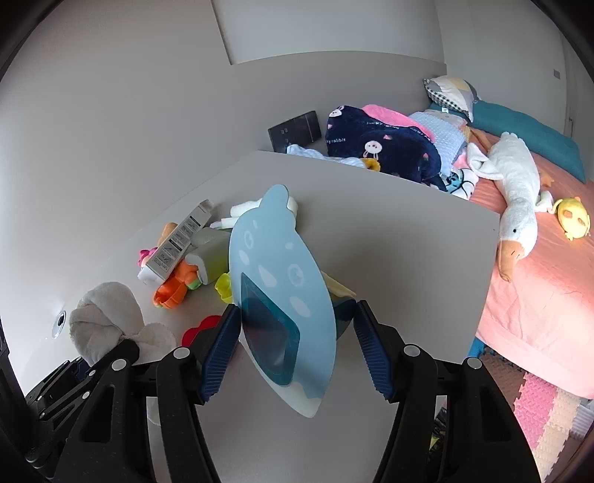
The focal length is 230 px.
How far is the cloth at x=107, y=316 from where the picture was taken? About 4.7 inches from the camera.
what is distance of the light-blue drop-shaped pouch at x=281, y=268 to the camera The light-blue drop-shaped pouch at x=281, y=268 sits about 3.2 inches away.
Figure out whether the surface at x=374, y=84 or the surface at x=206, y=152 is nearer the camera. The surface at x=206, y=152 is closer.
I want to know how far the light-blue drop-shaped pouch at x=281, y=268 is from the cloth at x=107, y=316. Straight line: 5.7 inches.
